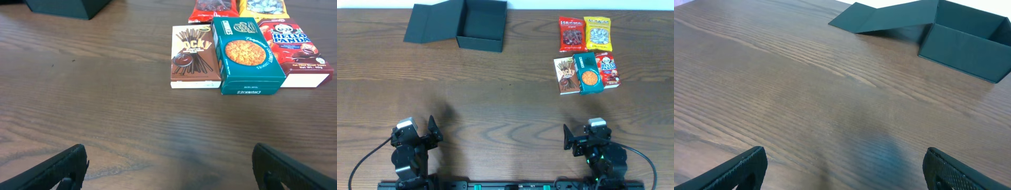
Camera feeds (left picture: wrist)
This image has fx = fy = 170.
Jaw opening for the teal cookie box seen at 245,54?
(A) 5.4 in (B) 3.1 in (C) 1.7 in (D) 9.6 in
B

